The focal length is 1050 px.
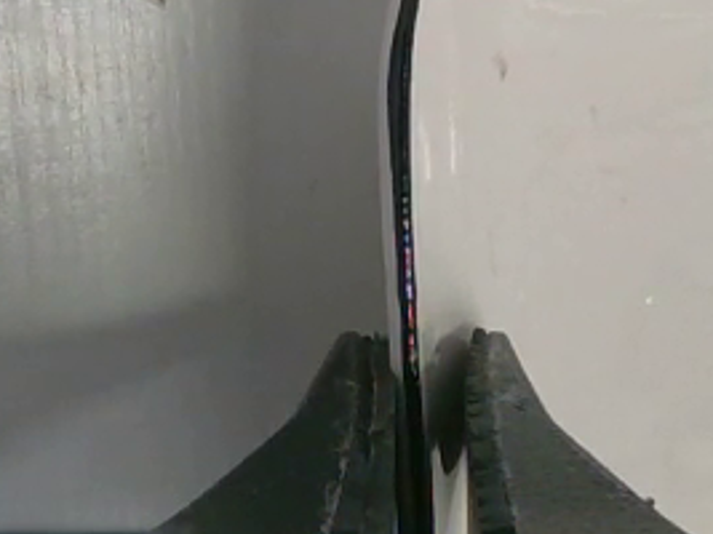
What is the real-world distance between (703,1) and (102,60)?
0.109 m

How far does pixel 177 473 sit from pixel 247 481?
63mm

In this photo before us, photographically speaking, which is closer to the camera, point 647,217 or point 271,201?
point 271,201

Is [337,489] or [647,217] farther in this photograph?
[647,217]

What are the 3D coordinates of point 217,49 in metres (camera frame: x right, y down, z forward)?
(-0.019, -0.030, 0.145)

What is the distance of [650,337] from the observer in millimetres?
186

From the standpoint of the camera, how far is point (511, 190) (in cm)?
16.6

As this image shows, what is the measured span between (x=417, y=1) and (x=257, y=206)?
1.47 inches

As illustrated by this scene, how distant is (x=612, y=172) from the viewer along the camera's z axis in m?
0.179

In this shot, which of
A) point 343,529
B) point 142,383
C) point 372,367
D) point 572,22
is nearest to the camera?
point 343,529

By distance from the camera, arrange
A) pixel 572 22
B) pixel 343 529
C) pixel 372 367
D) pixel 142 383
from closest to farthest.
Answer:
pixel 343 529, pixel 372 367, pixel 142 383, pixel 572 22

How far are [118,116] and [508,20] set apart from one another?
61mm

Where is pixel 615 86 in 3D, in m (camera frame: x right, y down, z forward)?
(0.045, -0.031, 0.177)

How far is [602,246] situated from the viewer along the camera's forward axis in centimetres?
17.9

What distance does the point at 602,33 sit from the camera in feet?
0.567

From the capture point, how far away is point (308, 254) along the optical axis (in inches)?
6.27

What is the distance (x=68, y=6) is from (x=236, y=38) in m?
0.024

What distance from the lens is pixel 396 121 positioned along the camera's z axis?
138 millimetres

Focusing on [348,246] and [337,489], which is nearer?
[337,489]

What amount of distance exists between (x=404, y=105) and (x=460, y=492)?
0.052 m

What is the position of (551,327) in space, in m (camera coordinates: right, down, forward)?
(0.033, 0.010, 0.174)

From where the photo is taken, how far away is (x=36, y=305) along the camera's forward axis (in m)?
0.138

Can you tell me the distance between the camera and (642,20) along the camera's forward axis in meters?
0.178
